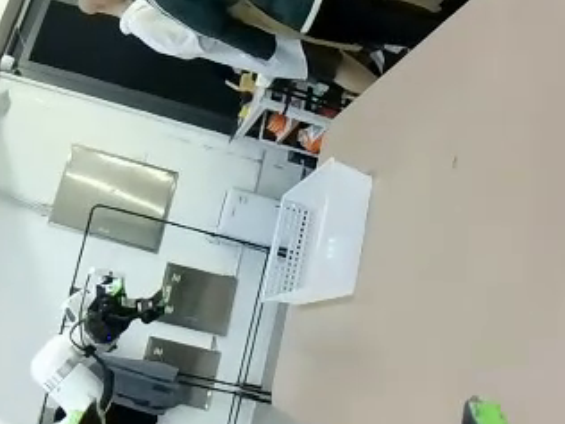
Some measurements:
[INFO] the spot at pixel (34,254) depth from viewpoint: 394.0 centimeters.
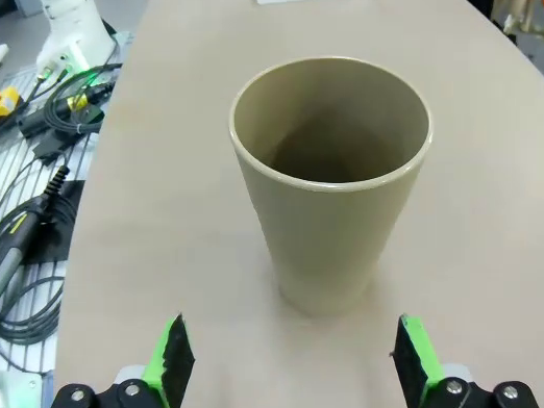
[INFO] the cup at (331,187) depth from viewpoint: 13.1 centimeters.
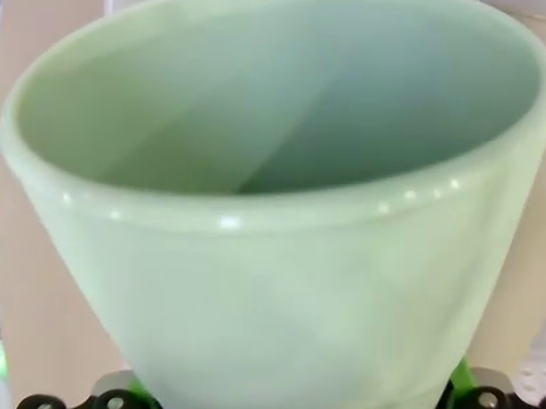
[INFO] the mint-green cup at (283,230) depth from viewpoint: 4.7 centimeters.
